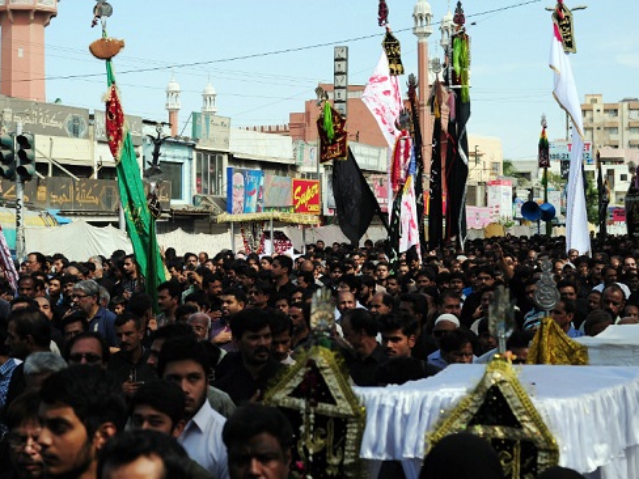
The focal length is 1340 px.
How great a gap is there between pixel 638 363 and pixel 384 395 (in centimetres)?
306

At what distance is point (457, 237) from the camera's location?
24.3m

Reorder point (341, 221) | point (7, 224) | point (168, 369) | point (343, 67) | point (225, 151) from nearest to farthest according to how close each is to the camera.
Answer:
point (168, 369)
point (341, 221)
point (7, 224)
point (343, 67)
point (225, 151)

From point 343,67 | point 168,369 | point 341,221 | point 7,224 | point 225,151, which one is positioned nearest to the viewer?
point 168,369

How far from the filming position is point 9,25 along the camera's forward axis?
227 ft

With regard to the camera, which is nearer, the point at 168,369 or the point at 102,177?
the point at 168,369

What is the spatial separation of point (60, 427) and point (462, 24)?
2166cm

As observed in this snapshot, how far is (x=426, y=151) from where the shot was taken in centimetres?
7150

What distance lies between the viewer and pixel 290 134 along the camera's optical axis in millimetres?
76778

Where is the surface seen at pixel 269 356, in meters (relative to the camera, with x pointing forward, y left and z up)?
(7.28, 0.27, -0.64)

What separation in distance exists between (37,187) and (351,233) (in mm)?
20249

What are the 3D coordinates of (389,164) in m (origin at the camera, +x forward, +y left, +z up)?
(22.66, -1.18, 1.27)

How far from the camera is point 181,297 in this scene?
13.2 m

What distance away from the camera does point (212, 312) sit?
12.3 metres

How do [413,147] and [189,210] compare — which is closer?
[413,147]

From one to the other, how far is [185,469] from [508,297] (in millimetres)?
1952

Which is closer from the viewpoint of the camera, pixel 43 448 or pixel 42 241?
pixel 43 448

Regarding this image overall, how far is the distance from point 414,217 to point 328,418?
16502mm

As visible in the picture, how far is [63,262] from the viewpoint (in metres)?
20.3

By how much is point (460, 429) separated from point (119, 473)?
5.66ft

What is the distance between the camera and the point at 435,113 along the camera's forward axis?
81.2 ft

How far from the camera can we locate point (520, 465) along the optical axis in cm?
503

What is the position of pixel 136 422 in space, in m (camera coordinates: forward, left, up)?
(5.15, 0.70, -0.70)
